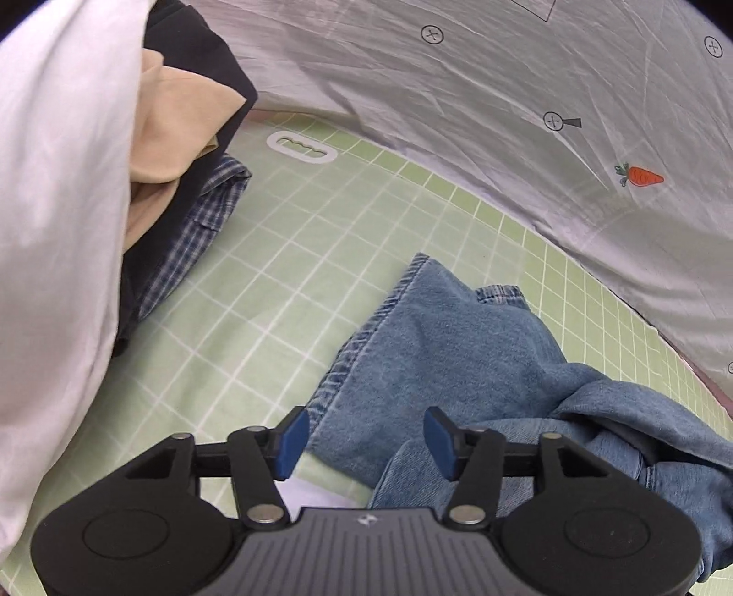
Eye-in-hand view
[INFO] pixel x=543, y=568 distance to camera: 4.1 cm
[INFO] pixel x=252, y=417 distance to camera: 23.0 cm
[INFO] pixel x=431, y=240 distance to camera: 36.8 cm
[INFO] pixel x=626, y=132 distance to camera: 28.6 cm
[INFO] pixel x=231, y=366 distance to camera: 24.4 cm
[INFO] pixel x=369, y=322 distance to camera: 27.2 cm
